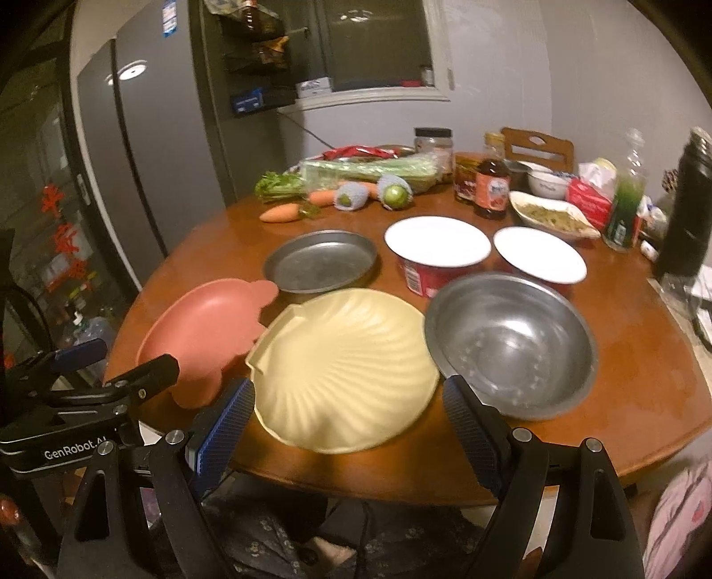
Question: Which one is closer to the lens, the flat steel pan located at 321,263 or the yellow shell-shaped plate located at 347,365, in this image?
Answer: the yellow shell-shaped plate

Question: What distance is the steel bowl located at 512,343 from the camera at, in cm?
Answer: approximately 21.6 centimeters

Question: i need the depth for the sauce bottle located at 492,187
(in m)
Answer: approximately 0.380 meters

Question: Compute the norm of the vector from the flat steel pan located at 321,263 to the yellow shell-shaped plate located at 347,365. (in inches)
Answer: approximately 6.8 inches

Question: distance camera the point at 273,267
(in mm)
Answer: approximately 341 millimeters

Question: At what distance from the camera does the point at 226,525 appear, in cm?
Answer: approximately 19.8 centimeters

